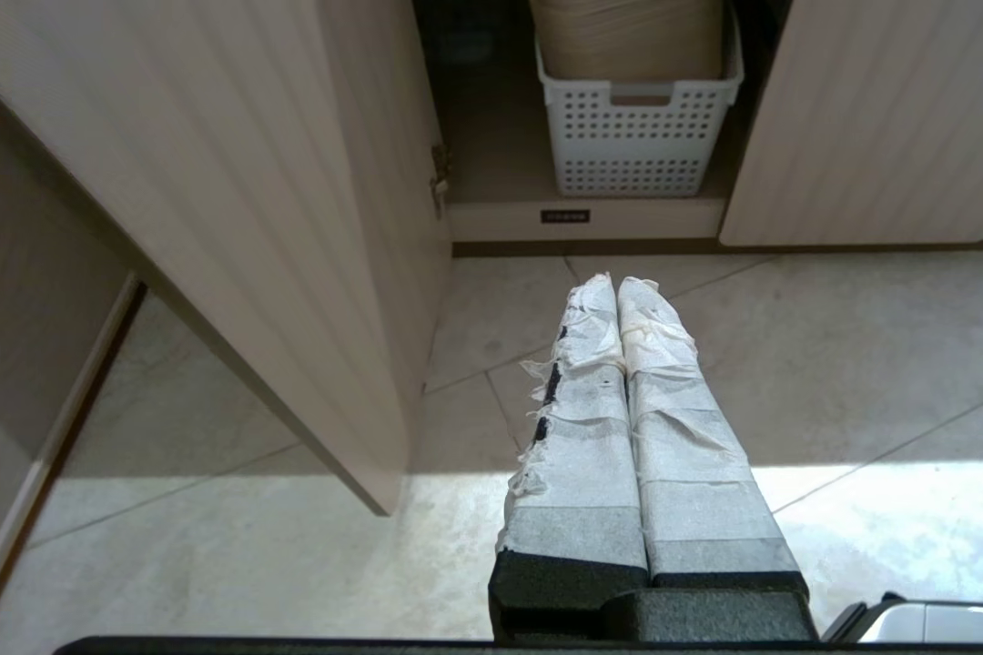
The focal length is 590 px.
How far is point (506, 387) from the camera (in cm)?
82.0
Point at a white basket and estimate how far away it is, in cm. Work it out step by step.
Location: (632, 148)
Edges: (550, 129), (734, 98)
Apparent size = sqrt((734 - 550)^2 + (129 - 98)^2) = 187 px
Real size ≈ 24.1 cm
Depth = focal length * real size / apparent size = 590 * 24.1 / 187 = 76.0 cm
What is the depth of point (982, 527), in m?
0.706
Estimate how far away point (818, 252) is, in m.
0.942
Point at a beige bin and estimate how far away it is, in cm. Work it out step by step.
Location: (612, 39)
Edges: (540, 41), (721, 41)
Apparent size = 721 - 540 = 181 px
Real size ≈ 23.0 cm
Depth = focal length * real size / apparent size = 590 * 23.0 / 181 = 75.0 cm
